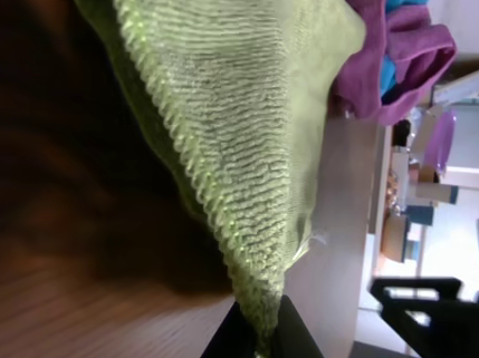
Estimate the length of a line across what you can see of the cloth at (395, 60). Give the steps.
True size ≈ 15.0 cm
Endpoints: (388, 123), (402, 7)
Apparent size = √((402 - 388)² + (123 - 7)²) = 117 px
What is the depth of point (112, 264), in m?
0.13
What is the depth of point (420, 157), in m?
1.66
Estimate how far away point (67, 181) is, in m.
0.11
